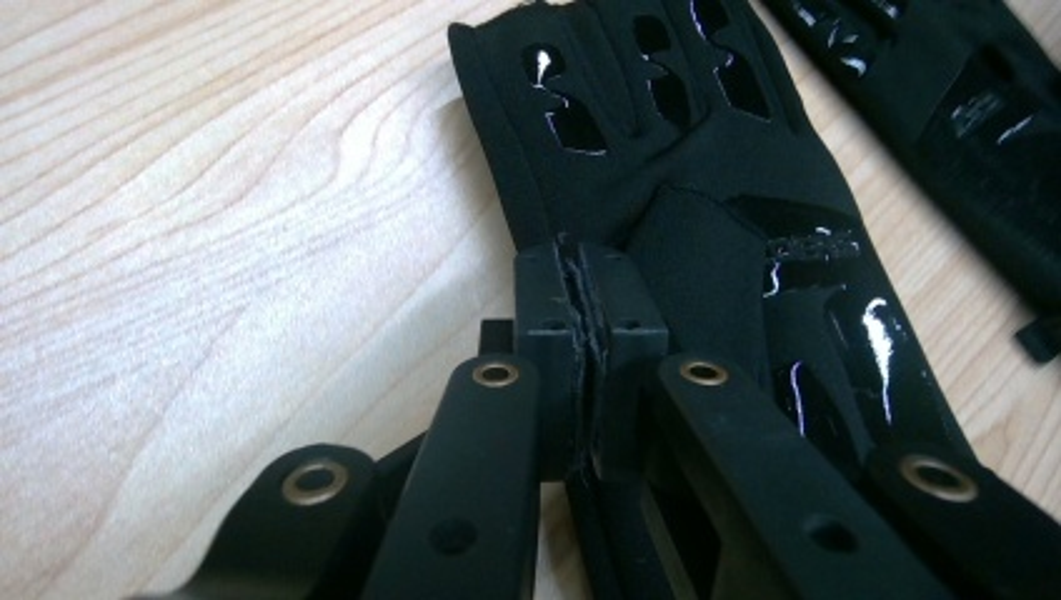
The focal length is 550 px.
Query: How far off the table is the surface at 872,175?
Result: It's 0.0 cm up.
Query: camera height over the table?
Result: The camera is at 11.5 cm.
